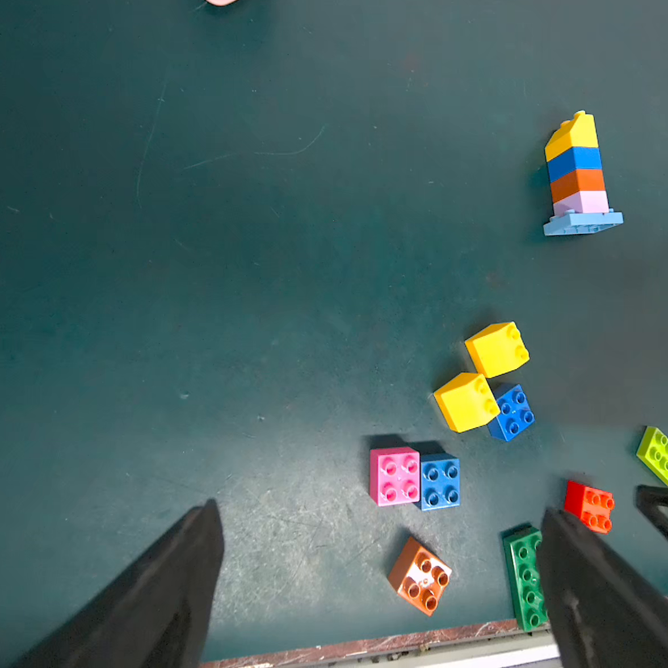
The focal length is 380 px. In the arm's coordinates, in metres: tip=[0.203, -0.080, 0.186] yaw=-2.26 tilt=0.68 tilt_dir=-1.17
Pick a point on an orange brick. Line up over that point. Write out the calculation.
Orange brick: pixel (420, 575)
Spot straight below the gripper: (292, 432)
Error right in the image ≈ 0.087 m
Error up in the image ≈ -0.094 m
Image right, in the arm's axes = (cos(yaw), sin(yaw)) = (cos(-2.26), sin(-2.26)) = (-0.636, -0.772)
Image up, in the arm's axes = (-sin(yaw), cos(yaw)) = (0.772, -0.636)
Move = error right * image right + error up * image up = 0.087 * (-0.636, -0.772) + (-0.094) * (0.772, -0.636) = (-0.128, -0.007) m
New position = tip + move = (0.203, -0.080) + (-0.128, -0.007) = (0.075, -0.087) m
Distance to move = sqrt((-0.128)^2 + (-0.007)^2) = 0.128 m
Lined up before the move (within 0.02 m)? 0.128 >= 0.02, so no
